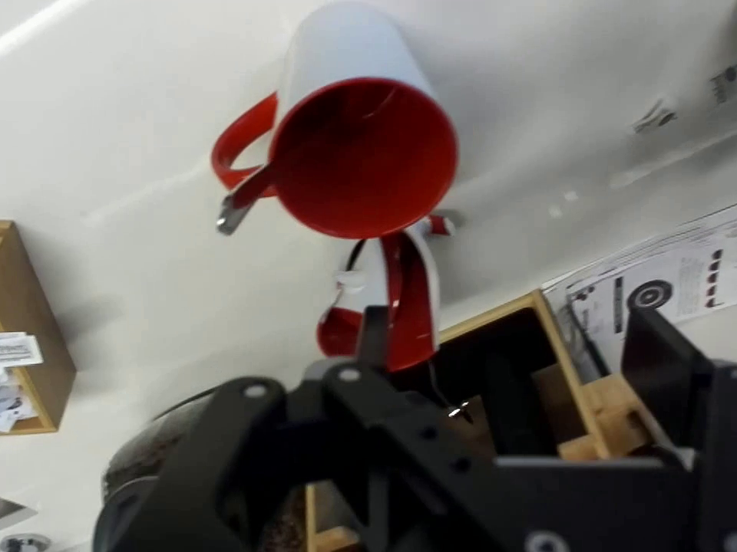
Between the white mug at pixel 352,45 and the surface at 477,39, the more distant from the lens is the surface at 477,39.
In this photo, of the silver spoon at pixel 246,196 and the surface at 612,302, the one closer to the camera is the silver spoon at pixel 246,196.
The depth at the surface at 669,231 is 47.3 centimeters.
From the lens, the surface at 646,466 is about 9.4 centimeters away.
The distance between the camera and the surface at 310,234 comes out to 43.7 centimeters.
In camera coordinates, the surface at 257,251 has a depth of 44.3 centimeters.
Measured from the camera, the surface at 675,154 is 41.5 centimeters away.
